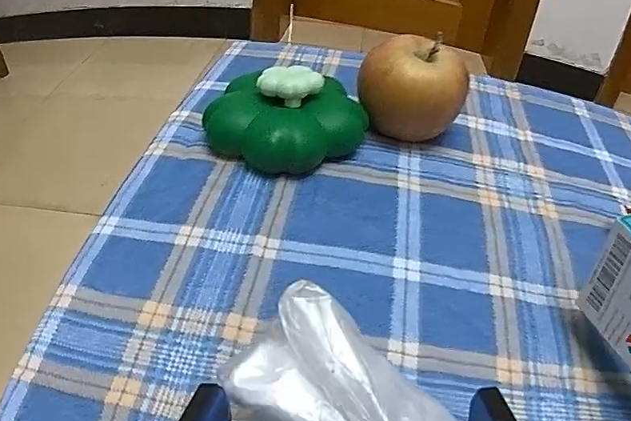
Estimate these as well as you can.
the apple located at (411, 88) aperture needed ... 7 cm
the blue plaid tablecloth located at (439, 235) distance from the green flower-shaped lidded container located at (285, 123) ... 10 cm
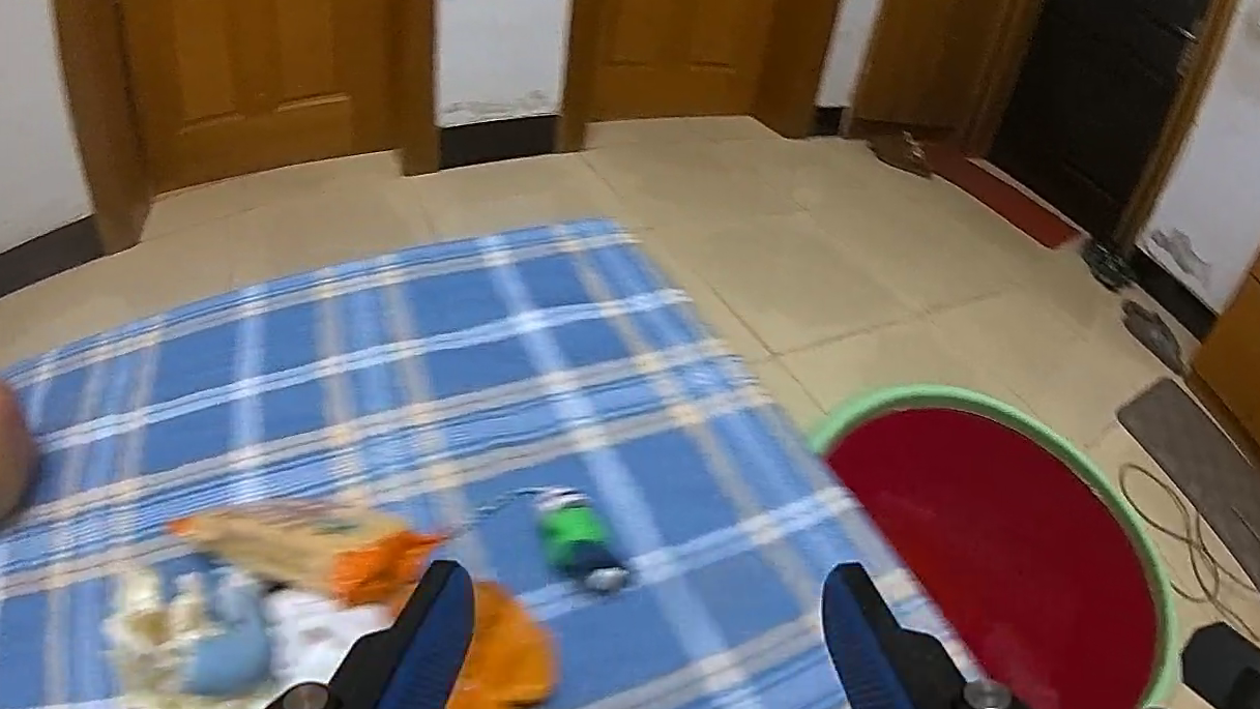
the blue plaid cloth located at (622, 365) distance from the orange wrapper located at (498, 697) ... 18 cm
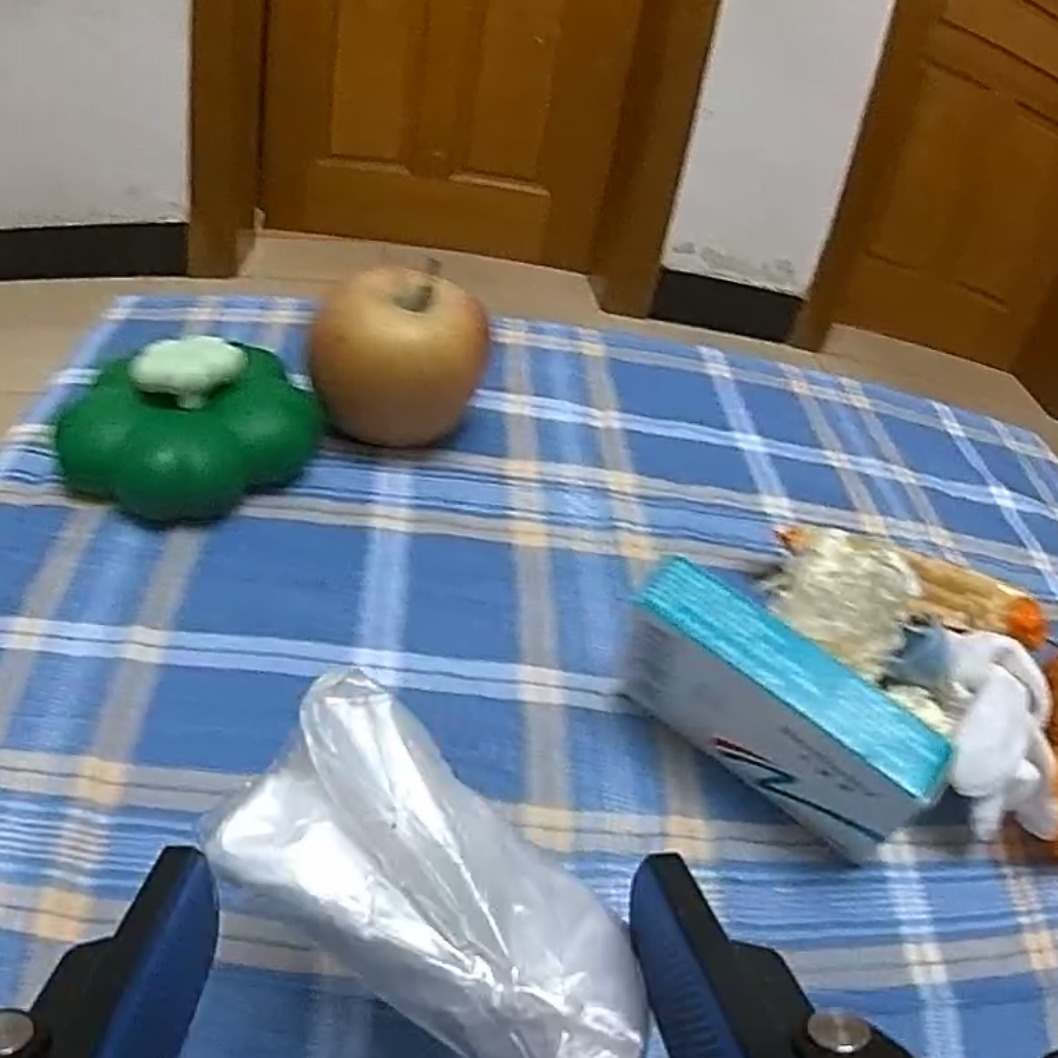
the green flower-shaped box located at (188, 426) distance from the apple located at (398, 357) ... 7 cm
